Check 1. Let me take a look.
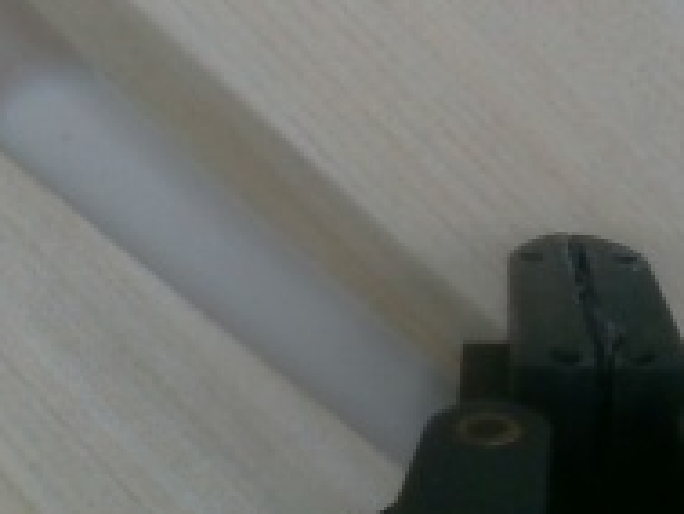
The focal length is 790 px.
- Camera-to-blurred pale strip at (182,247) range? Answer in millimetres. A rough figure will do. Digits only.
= 131
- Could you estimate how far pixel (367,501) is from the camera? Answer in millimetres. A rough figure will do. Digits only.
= 125
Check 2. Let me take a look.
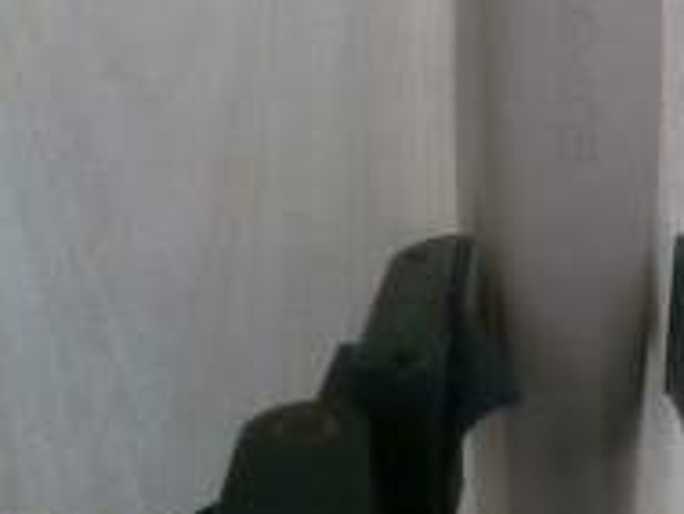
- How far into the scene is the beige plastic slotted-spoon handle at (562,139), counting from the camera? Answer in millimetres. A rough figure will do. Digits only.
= 82
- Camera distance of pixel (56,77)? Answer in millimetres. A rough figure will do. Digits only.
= 121
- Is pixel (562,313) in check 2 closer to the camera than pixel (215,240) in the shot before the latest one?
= yes
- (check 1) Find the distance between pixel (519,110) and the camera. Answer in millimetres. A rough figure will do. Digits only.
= 117
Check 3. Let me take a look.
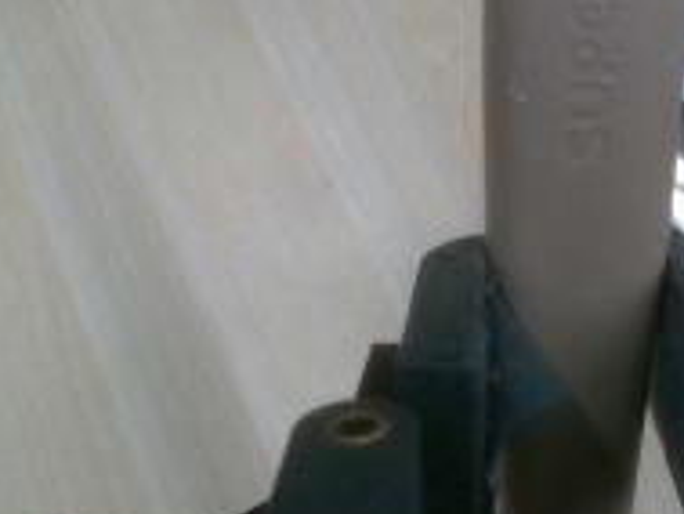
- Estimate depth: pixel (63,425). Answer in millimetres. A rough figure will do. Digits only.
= 222
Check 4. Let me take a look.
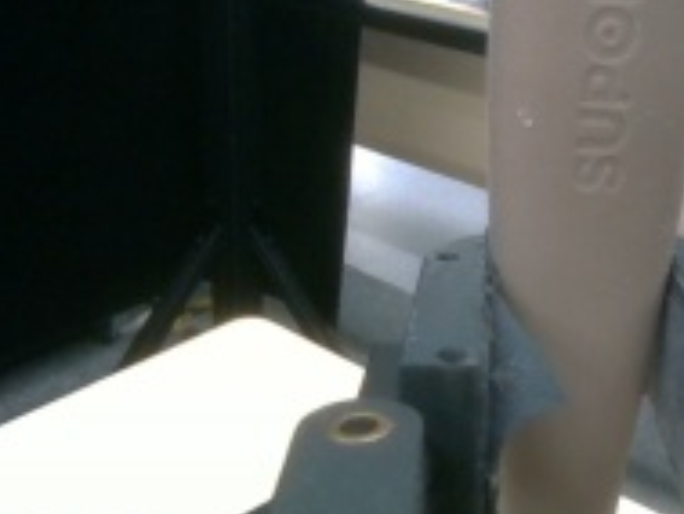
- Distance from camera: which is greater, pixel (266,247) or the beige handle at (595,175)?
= pixel (266,247)
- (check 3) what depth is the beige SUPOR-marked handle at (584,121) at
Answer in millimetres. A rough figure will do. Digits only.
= 76
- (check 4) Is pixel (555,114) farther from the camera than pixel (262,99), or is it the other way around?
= pixel (262,99)
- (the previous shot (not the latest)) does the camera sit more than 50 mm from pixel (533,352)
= yes
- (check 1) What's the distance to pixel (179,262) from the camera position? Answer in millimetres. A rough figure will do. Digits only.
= 132
